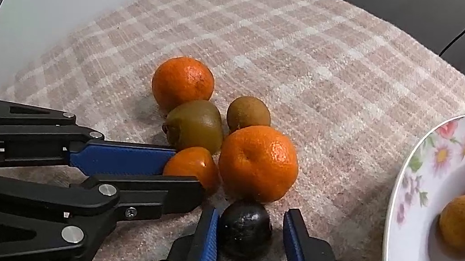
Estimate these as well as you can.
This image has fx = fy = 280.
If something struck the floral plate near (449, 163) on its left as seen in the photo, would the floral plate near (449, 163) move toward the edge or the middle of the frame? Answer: the edge
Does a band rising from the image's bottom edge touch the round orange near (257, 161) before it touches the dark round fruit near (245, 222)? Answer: no
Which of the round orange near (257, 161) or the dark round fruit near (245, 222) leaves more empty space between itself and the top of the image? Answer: the dark round fruit
